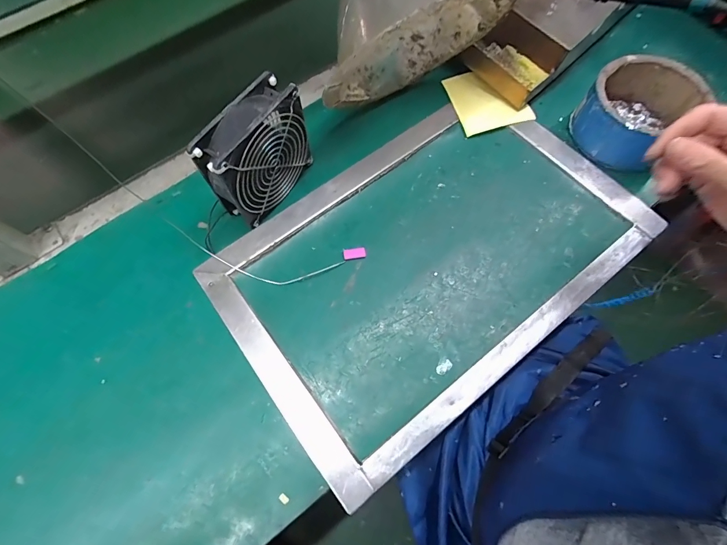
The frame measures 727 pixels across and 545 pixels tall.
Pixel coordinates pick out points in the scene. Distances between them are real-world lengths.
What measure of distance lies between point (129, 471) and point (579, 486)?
373 mm

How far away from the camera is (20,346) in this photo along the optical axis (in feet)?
1.232

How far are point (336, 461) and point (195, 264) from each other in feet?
0.857

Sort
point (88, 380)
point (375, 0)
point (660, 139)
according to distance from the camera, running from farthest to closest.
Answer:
1. point (88, 380)
2. point (375, 0)
3. point (660, 139)

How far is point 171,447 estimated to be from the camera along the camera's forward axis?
33.9 centimetres

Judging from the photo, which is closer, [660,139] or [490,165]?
[660,139]

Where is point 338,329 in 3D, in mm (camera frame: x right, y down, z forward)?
(-26, 61, 377)

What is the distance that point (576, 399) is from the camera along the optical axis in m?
0.318

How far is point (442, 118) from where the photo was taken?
1.553 ft

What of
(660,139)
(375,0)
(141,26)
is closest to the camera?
(660,139)

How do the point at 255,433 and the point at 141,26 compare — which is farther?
the point at 141,26

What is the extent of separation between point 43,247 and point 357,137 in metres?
0.409

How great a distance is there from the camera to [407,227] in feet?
1.391

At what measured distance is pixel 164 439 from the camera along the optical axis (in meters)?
0.342

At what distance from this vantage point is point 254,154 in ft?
1.143

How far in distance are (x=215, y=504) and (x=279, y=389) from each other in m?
0.110

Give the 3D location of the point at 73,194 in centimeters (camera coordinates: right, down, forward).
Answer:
(-40.8, -11.0, 49.7)

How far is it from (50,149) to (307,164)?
39.5cm

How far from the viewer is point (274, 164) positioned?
378 mm

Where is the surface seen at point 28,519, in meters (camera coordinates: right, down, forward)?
(-0.303, 0.224, 0.320)

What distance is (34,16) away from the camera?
0.602 metres

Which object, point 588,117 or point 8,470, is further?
point 588,117

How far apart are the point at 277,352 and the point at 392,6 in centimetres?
34.9
